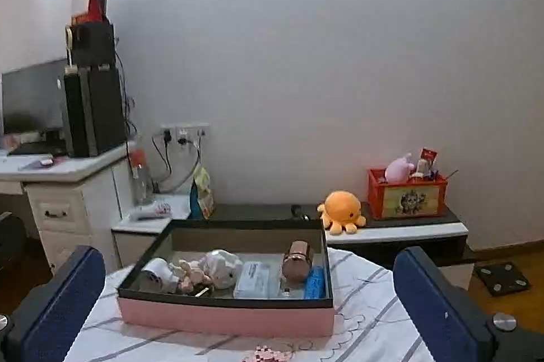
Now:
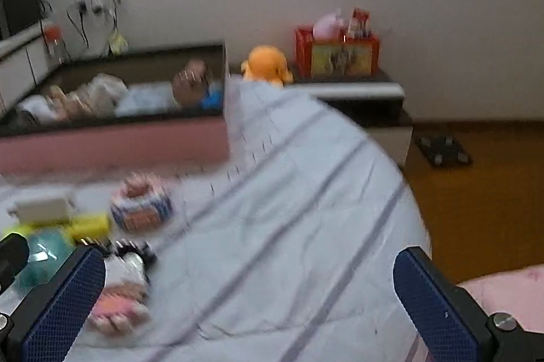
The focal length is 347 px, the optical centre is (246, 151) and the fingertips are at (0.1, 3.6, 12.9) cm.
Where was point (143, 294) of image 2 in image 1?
out of view
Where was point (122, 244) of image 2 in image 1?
out of view
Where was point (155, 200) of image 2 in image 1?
out of view
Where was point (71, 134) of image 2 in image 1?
[204, 309]
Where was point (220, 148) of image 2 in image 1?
[327, 328]
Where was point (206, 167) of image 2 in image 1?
[315, 341]
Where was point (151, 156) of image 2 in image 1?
[270, 331]
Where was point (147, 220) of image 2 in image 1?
out of view
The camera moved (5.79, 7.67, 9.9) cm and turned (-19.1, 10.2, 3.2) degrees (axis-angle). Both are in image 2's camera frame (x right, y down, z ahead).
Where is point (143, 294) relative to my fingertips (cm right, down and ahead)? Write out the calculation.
In image 1: out of view, so can't triangulate
Depth ≈ 20.5 cm
Right of the camera ≈ -6.7 cm
Down from the camera ≈ 9.3 cm
Offset = (right, down, depth) - fingertips = (-6.7, 9.3, 20.5) - (0.1, 3.6, 12.9) = (-6.8, 5.7, 7.6) cm
If I closed now, would that point be between the fingertips? no
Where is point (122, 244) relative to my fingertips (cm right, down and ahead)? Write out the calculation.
In image 1: out of view, so can't triangulate
Depth ≈ 23.3 cm
Right of the camera ≈ -9.0 cm
Down from the camera ≈ 6.8 cm
Offset = (right, down, depth) - fingertips = (-9.0, 6.8, 23.3) - (0.1, 3.6, 12.9) = (-9.1, 3.2, 10.4) cm
If I closed now, would that point be between the fingertips? no
